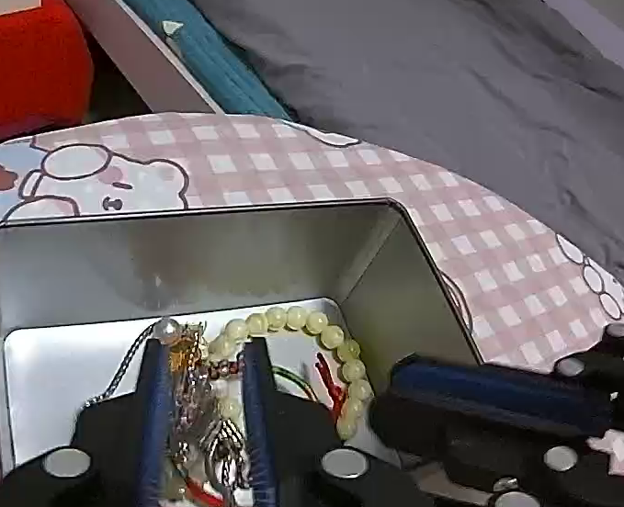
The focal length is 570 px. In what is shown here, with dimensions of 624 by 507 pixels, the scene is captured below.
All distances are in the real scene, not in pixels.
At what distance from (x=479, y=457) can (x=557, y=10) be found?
65.26 inches

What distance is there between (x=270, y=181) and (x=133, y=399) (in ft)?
0.65

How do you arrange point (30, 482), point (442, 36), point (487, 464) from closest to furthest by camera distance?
point (30, 482) → point (487, 464) → point (442, 36)

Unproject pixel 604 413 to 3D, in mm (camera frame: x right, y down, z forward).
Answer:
(76, 41, 128)

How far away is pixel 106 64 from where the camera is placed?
116.4 cm

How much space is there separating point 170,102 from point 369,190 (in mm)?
661

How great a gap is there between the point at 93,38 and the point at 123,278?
41.32 inches

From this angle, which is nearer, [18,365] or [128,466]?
[128,466]

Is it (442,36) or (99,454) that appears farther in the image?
(442,36)

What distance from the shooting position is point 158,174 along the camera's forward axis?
259 mm

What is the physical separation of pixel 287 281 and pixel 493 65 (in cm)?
85.4

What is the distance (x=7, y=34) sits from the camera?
2.795 ft

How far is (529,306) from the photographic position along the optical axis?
30.0 cm

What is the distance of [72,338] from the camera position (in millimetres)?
198

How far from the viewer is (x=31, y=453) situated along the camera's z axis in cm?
16.7

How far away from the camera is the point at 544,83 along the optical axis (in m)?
0.97

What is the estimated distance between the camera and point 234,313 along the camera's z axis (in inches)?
8.99

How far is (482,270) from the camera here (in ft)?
1.00

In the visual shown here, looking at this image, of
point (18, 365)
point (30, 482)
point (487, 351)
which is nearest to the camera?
point (30, 482)

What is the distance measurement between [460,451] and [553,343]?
19.6 centimetres

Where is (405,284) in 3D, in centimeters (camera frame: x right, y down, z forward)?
(3.4, 1.1, 20.6)

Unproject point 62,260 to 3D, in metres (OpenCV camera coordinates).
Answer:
(-0.077, 0.003, 0.166)

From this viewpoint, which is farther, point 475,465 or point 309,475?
point 475,465
